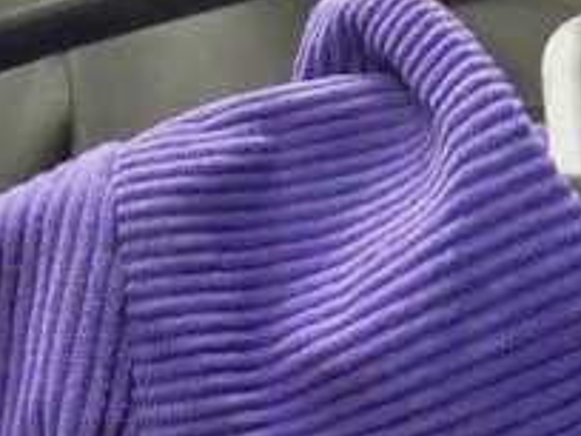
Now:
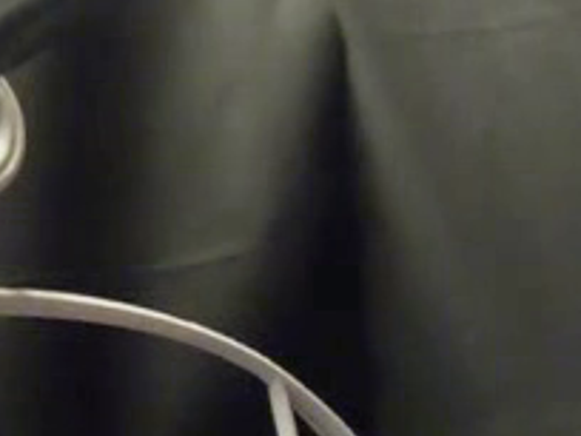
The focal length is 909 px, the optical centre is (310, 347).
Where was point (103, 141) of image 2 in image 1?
out of view
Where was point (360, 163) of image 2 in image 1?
hidden
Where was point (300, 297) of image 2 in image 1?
out of view
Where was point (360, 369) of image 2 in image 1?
hidden
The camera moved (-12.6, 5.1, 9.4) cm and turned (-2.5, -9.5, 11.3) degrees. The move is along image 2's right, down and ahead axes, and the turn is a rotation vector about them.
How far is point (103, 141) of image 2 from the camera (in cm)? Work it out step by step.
Same point in image 1: out of view, so can't triangulate
Depth: about 46.7 cm
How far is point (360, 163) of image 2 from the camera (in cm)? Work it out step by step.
Same point in image 1: hidden, so can't triangulate
Depth: about 59.2 cm
